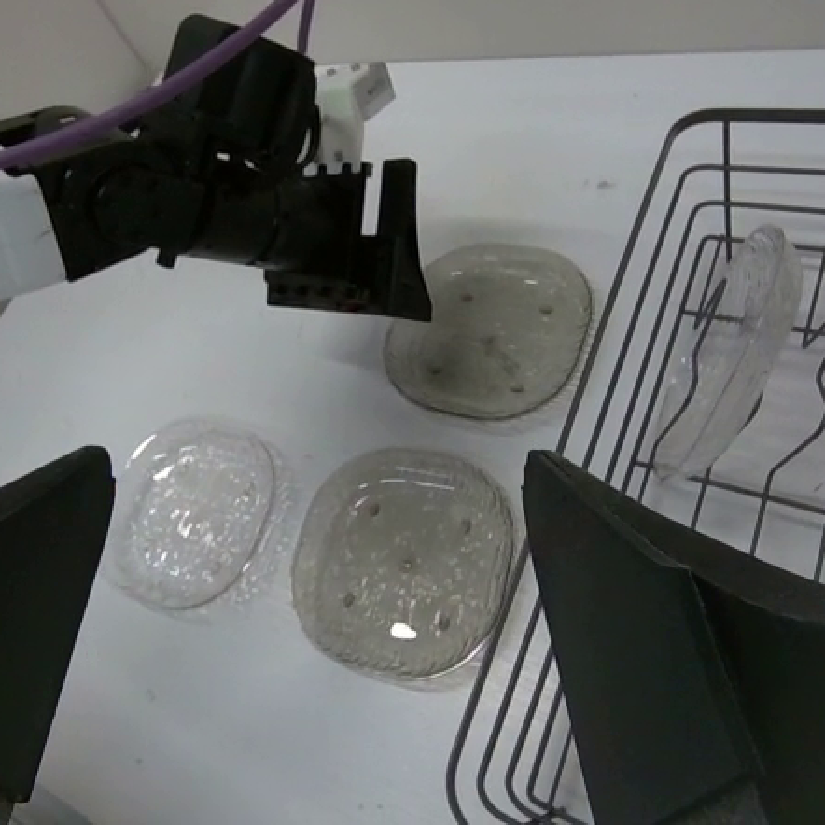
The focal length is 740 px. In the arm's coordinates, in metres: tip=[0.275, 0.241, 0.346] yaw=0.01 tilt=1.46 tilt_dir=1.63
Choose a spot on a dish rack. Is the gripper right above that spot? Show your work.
Dish rack: at (818, 489)
Spot straight below the gripper: (573, 709)
Gap right in the picture ≈ 0.151 m
Gap up in the picture ≈ 0.104 m
Picture right, in the arm's axes = (cos(yaw), sin(yaw)) = (cos(0.01), sin(0.01)) = (1.000, 0.010)
Picture up, in the arm's axes = (-sin(yaw), cos(yaw)) = (-0.010, 1.000)
Move = gap right · picture right + gap up · picture up = 0.151 · (1.000, 0.010) + 0.104 · (-0.010, 1.000) = (0.150, 0.106) m
New position = tip + move = (0.275, 0.241) + (0.150, 0.106) = (0.425, 0.347) m
Length of the move = √(0.150² + 0.106²) = 0.184 m
Lined up (within 0.02 m)? 0.184 ≥ 0.02, so no
